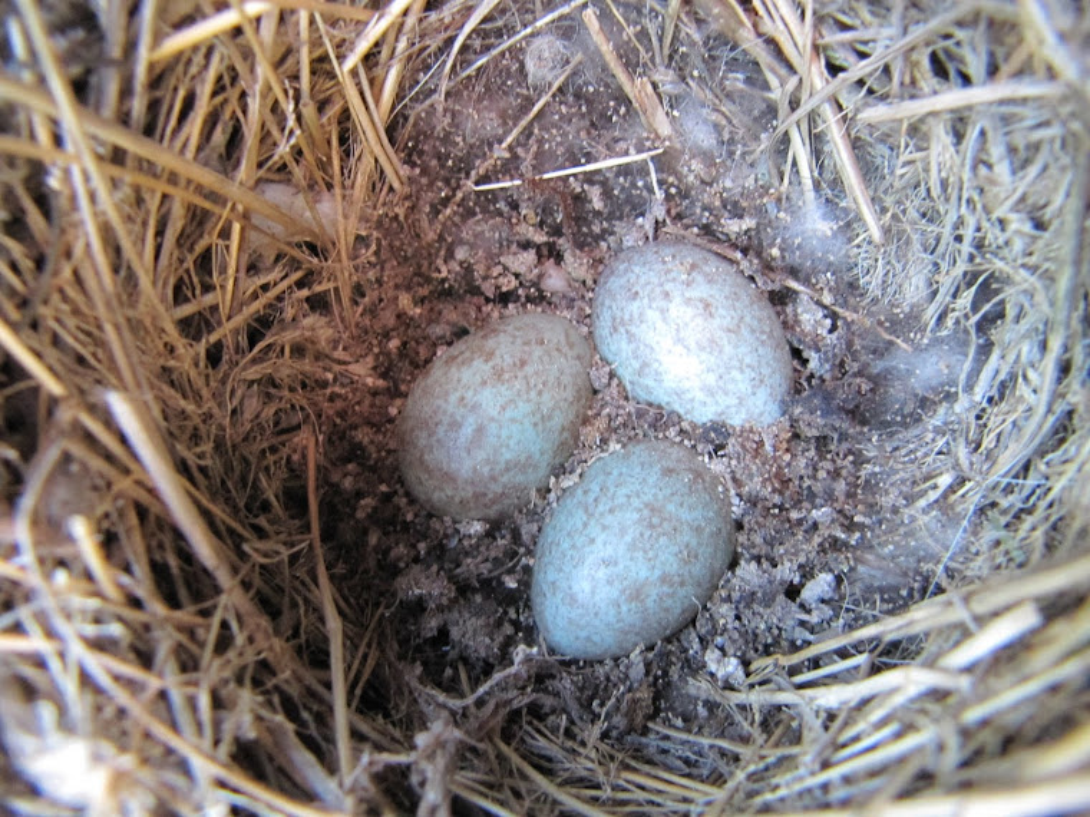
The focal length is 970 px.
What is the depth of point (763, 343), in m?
0.123
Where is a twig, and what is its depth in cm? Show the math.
Position in the image: (332, 619)
Endpoints: (309, 433), (346, 783)
Apparent size = sqrt((346 - 309)**2 + (783 - 433)**2) = 352 px
Real size ~ 3.9 cm
Distance = focal length * real size / apparent size = 970 * 3.9 / 352 = 10.7 cm
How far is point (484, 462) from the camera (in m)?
0.122
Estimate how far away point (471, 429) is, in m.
0.121
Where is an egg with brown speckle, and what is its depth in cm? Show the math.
Position in the image: (631, 552)
Endpoints: (554, 647), (700, 460)
Apparent size = sqrt((700 - 554)**2 + (647 - 460)**2) = 237 px
Real size ~ 2.9 cm
Distance = focal length * real size / apparent size = 970 * 2.9 / 237 = 11.9 cm
